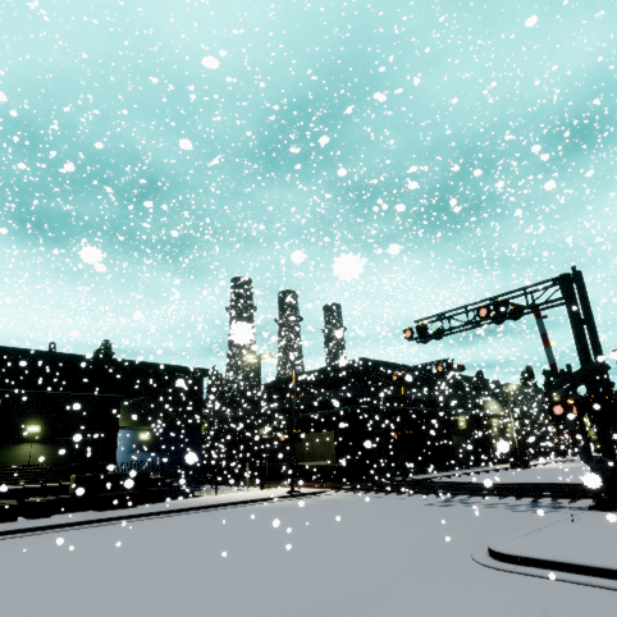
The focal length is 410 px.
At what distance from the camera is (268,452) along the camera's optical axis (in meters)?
39.1

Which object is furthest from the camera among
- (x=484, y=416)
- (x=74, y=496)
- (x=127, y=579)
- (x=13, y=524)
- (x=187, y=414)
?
(x=484, y=416)

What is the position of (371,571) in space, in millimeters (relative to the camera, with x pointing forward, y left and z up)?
(8759, -1404, -5904)

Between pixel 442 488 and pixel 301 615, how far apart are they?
63.6ft

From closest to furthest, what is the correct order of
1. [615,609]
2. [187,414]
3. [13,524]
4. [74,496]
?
[615,609] < [13,524] < [74,496] < [187,414]

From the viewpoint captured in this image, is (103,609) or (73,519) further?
(73,519)

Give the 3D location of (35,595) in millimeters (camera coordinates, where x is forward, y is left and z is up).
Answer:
(8023, 5696, -6025)

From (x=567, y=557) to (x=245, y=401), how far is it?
4623 centimetres

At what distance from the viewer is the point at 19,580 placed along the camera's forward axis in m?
9.20

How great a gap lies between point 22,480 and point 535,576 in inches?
950

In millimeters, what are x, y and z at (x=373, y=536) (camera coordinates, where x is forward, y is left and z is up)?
(12400, -2015, -7228)

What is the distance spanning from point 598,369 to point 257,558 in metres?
14.0

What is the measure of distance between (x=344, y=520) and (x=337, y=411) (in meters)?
22.2

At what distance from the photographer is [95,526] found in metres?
16.8

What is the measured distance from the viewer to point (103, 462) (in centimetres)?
2251

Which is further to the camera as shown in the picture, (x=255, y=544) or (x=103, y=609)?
(x=255, y=544)

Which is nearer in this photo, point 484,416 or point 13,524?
point 13,524

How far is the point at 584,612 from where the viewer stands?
615 cm

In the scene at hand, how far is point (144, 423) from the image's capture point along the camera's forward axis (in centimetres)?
3421

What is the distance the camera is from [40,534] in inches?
611

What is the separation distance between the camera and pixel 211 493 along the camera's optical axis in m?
29.1

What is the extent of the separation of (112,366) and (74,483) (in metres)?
13.7

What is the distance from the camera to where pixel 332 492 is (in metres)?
26.0
